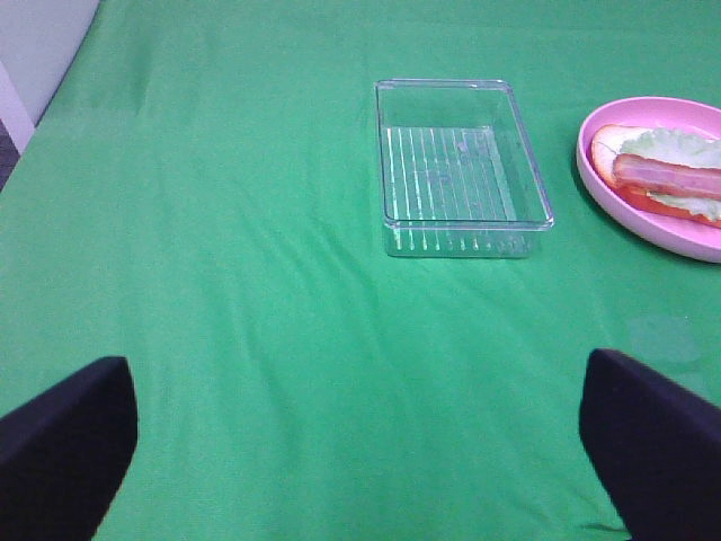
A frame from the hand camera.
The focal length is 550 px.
[request] In which direction and by how much should the end effector translate sideways to align with the plate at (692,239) (cm)? Use signs: + is right.
[reply] 27.5
[request] Along the approach direction, how far must the gripper still advance to reach the plate (cm)?
[reply] 32.1
